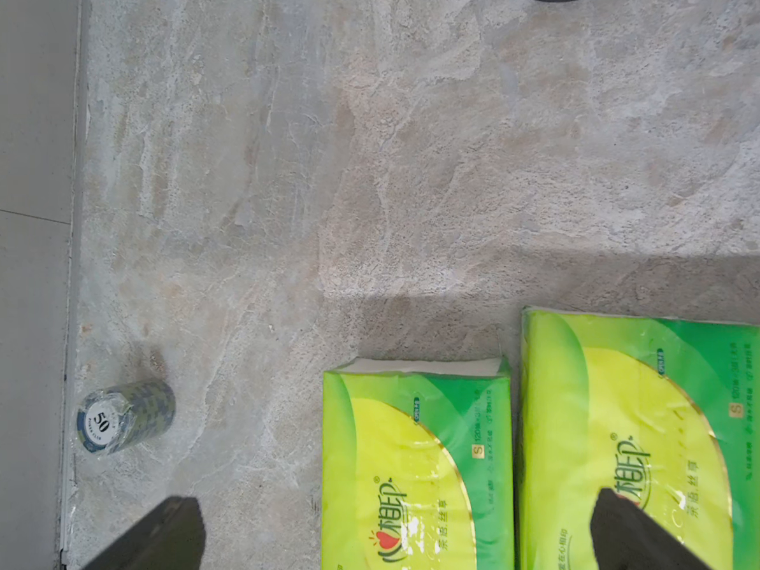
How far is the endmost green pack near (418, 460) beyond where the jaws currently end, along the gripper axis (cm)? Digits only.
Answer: 7.9
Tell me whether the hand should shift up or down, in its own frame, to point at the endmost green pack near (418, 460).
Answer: down
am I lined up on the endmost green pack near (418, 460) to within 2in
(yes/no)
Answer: no
